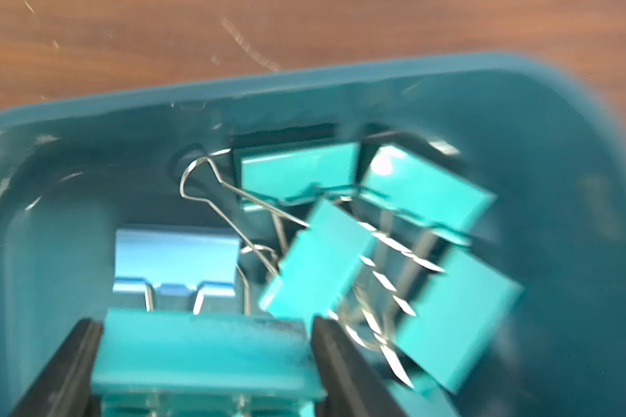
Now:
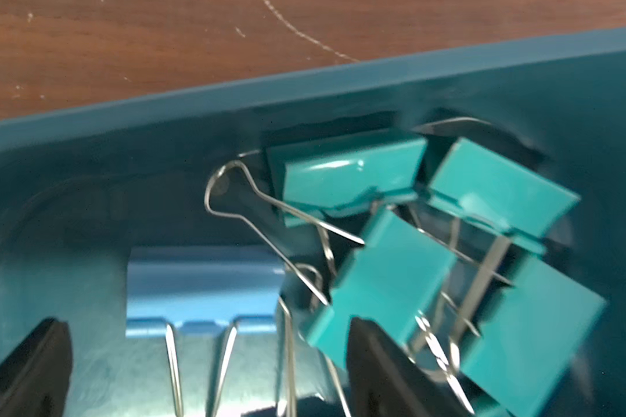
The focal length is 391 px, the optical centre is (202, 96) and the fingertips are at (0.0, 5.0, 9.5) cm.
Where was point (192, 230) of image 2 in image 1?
[169, 211]
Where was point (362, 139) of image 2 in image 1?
[307, 144]
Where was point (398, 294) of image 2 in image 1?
[335, 272]
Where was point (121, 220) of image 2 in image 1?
[112, 201]
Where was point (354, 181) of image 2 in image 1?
[300, 177]
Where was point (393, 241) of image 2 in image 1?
[327, 223]
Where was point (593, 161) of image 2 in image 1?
[507, 168]
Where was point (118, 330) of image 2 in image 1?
[107, 287]
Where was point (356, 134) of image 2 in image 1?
[305, 141]
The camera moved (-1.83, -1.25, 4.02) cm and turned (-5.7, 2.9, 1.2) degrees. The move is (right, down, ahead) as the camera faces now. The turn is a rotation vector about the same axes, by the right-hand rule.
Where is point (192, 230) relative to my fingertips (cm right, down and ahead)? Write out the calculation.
Match in image 1: (169, 211)
Lens distortion: small
With the camera's turn undone = (169, 211) rotated by (5.7, -2.9, -1.2) degrees = (152, 171)
Parallax in y = 171 - 230 = -59 px
Pixels from centre = 171 - 96 = 75 px
Depth = (focal length · move down - pixels from centre · move ahead) / parallax = (391 · (-1.25) - 75 · 4.02) / (-59) = (-488.75 - 301.5) / (-59) = -790.25 / (-59) = 13.4 cm
Right of the camera ≈ -0.4 cm
Down from the camera ≈ 4.3 cm
From the fingertips = (right, down, depth) - fingertips = (-0.4, 4.3, 13.4) - (0.0, 5.0, 9.5) = (-0.4, -0.7, 3.9) cm
Between the fingers? no
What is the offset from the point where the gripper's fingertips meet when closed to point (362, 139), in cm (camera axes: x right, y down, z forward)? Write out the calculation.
Match in image 1: (307, 144)
Lens distortion: small
With the camera's turn undone = (307, 144) rotated by (5.7, -2.9, -1.2) degrees = (286, 103)
Parallax in x = 286 - 362 = -76 px
Pixels from centre = 286 - 202 = 84 px
Depth = (focal length · move right - pixels from centre · move ahead) / parallax = (391 · (-1.83) - 84 · 4.02) / (-76) = (-715.53 - 337.68) / (-76) = -1053.21 / (-76) = 13.9 cm
Right of the camera = (x - centre x) · depth / focal length = (362 - 202) · 13.9 / 391 = 5.7 cm
Down from the camera = (y - centre y) · depth / focal length = (139 - 96) · 13.9 / 391 = 1.5 cm
From the fingertips = (right, down, depth) - fingertips = (5.7, 1.5, 13.9) - (0.0, 5.0, 9.5) = (5.7, -3.5, 4.4) cm
Between the fingers? no
